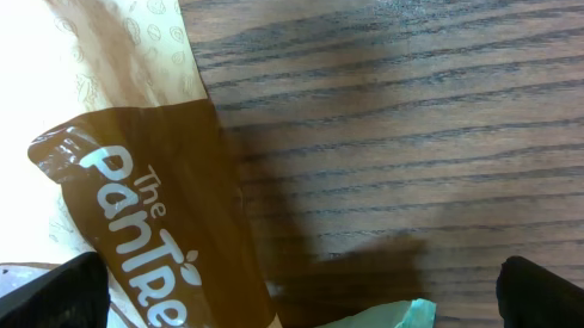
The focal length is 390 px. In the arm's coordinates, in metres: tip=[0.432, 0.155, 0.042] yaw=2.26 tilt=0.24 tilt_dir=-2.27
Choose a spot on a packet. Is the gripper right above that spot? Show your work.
Packet: pixel (84, 168)
Where the gripper would land: (319, 203)
Error right in the image ~ -0.053 m
Error up in the image ~ 0.027 m
Image right, in the arm's axes = (cos(yaw), sin(yaw)) = (cos(2.26), sin(2.26)) = (-0.636, 0.772)
Image up, in the arm's axes = (-sin(yaw), cos(yaw)) = (-0.772, -0.636)
Move = error right * image right + error up * image up = -0.053 * (-0.636, 0.772) + 0.027 * (-0.772, -0.636) = (0.013, -0.058) m
Target = tip + move = (0.432, 0.155) + (0.013, -0.058) = (0.445, 0.097) m
Length of the move = sqrt(0.013**2 + (-0.058)**2) = 0.059 m
Lined up (within 0.02 m)? 0.059 >= 0.02, so no
